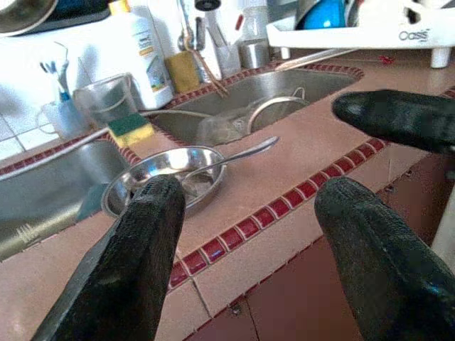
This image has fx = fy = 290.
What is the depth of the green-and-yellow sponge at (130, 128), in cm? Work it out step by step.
Real size ≈ 6.9 cm
Endpoints: (112, 137), (148, 120)
Size in the image = √((148 − 112)² + (137 − 120)²) = 40 px
Depth = focal length × real size ÷ size in the image = 290 × 6.9 ÷ 40 = 50.0 cm
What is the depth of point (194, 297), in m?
0.258
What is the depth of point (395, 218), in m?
0.073
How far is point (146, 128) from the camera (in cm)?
52.7
